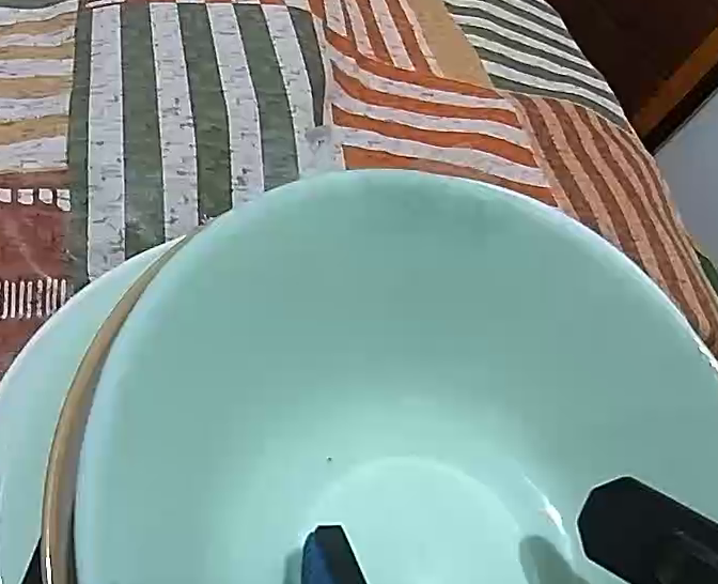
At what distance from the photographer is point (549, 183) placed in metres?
0.32

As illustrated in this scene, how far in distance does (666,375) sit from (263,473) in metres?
0.10

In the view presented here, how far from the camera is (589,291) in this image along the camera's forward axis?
151mm

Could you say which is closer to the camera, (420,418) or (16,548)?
(16,548)

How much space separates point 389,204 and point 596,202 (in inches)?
8.80

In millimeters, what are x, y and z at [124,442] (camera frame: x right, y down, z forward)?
(-32, 21, 85)

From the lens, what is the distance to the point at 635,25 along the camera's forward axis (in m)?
1.90

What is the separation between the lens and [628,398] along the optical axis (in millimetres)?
152

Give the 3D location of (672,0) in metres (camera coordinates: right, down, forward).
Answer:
(1.035, -0.922, 1.766)

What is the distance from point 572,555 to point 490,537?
0.02 meters

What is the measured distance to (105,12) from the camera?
24.5 centimetres

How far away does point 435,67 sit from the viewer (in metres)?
0.34

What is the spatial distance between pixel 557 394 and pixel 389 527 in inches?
2.07

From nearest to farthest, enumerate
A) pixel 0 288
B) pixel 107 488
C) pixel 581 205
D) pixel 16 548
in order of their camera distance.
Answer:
pixel 107 488, pixel 16 548, pixel 0 288, pixel 581 205

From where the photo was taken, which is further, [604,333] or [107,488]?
[604,333]

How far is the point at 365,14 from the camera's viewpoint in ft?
1.10

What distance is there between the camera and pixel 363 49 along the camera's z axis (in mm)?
314

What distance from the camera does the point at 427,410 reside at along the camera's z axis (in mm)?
151

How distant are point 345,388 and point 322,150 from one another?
12.8cm

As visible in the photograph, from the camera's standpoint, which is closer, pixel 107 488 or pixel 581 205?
pixel 107 488

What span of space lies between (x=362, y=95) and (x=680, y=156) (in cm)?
128.6

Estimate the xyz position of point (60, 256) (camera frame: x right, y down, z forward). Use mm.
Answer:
(-87, -12, 179)

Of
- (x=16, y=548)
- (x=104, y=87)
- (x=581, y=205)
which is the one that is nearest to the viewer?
(x=16, y=548)
